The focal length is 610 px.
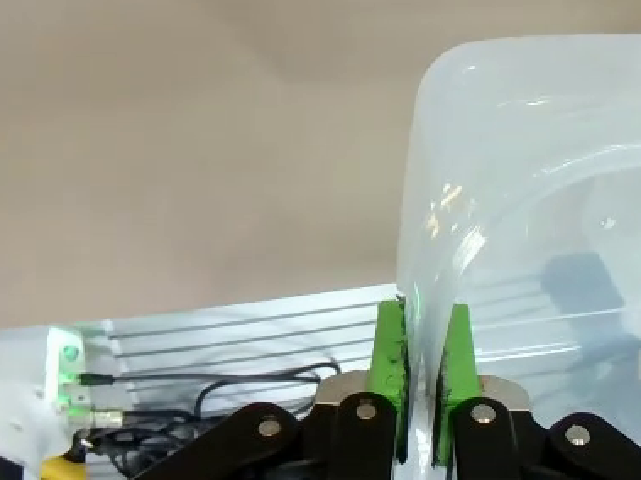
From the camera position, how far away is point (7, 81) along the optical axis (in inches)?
11.05

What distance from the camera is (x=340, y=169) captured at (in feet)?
1.249

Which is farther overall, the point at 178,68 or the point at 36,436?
the point at 36,436

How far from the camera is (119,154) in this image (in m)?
0.329

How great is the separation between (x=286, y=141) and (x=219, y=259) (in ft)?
0.304

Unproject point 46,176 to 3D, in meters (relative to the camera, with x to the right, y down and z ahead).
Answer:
(-0.154, -0.033, 0.321)

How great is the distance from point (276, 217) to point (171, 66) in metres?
0.124

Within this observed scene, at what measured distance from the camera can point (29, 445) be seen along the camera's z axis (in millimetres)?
475

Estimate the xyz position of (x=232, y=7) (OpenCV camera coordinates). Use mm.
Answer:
(-47, -119, 298)

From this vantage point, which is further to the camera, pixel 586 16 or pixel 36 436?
pixel 36 436

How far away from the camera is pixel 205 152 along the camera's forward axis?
0.347 meters

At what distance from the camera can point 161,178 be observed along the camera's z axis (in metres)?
0.347

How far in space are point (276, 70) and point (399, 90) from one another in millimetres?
71

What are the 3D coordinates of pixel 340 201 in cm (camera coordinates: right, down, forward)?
(1.3, -2.5, 39.9)

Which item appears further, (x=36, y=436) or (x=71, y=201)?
(x=36, y=436)

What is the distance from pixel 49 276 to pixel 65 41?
151 mm

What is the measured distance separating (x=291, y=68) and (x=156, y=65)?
0.074 m

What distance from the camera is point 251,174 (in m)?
0.366

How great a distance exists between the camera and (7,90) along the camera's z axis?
283mm

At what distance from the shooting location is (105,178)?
335 mm

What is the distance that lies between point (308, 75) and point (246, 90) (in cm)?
3.6
